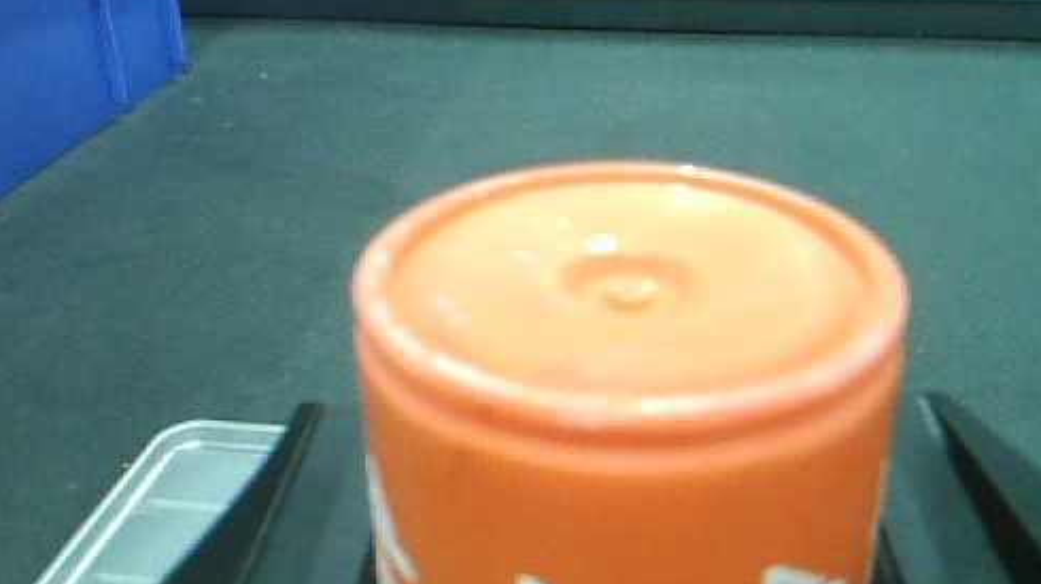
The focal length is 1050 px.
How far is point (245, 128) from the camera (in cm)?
85.2
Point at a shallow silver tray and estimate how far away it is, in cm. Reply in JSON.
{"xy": [190, 472], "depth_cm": 48.6}
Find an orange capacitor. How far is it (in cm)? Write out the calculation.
Pixel: (629, 364)
Edge pixels: (368, 443), (889, 443)
Apparent span = 889 − 368 = 521 px
Real span ≈ 3.8 cm
Distance = focal length × real span / apparent span = 1050 × 3.8 / 521 = 7.7 cm
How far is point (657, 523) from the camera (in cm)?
6.9
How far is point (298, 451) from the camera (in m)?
0.098
